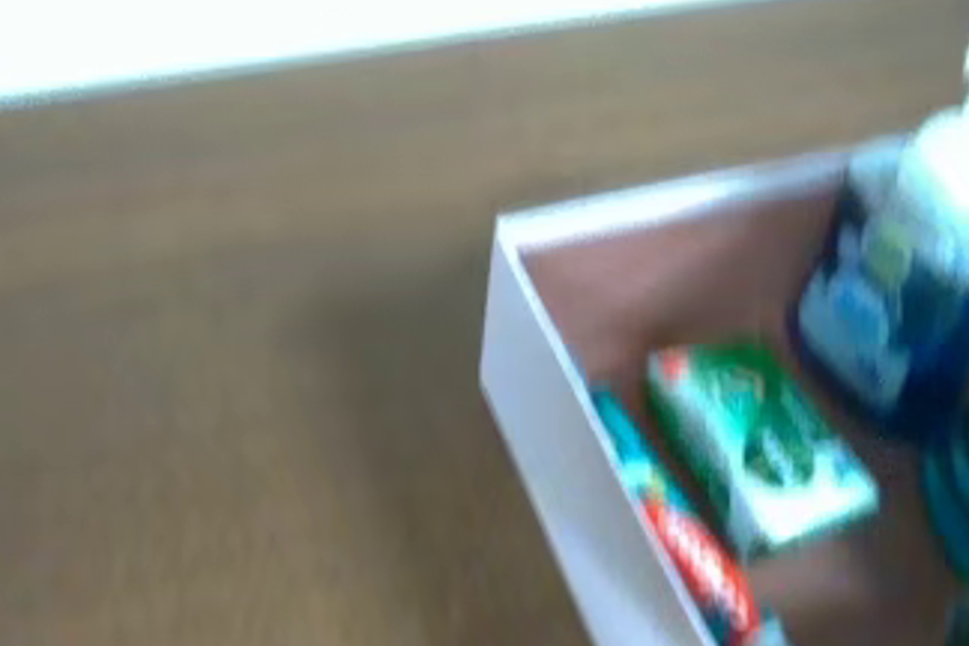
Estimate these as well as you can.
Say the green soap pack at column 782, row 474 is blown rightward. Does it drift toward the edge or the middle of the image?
The edge
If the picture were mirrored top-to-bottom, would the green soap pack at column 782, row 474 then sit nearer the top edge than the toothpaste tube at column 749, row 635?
No
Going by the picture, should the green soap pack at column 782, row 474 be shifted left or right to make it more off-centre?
Right
